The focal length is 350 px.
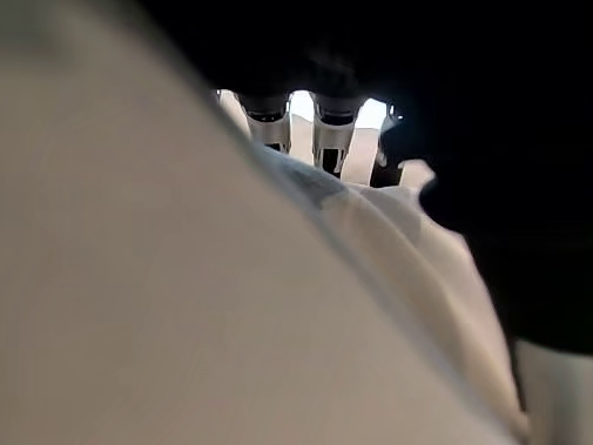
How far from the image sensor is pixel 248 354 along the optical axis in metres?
0.082

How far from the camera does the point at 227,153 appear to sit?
10.2cm

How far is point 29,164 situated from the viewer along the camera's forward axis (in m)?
0.083

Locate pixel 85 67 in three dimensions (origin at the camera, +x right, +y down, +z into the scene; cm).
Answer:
(-5.7, -4.2, 9.8)

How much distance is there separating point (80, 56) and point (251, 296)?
80mm

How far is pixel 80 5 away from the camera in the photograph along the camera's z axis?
10.5cm

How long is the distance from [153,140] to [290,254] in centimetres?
4.8

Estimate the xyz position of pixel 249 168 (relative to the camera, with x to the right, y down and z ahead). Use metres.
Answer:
(-0.014, -0.015, 0.103)

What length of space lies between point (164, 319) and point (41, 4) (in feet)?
0.303

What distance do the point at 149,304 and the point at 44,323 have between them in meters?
0.020

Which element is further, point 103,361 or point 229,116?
point 229,116

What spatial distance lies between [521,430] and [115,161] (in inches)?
7.52

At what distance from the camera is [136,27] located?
0.362ft

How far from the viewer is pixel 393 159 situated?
0.083 m

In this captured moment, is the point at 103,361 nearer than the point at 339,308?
Yes

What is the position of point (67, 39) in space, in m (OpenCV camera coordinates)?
(-0.063, -0.050, 0.099)

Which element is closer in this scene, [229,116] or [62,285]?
[62,285]

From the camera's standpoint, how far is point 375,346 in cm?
9.3

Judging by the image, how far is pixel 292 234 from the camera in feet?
0.326

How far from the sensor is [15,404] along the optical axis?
6.6cm

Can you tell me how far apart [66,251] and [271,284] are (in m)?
0.047
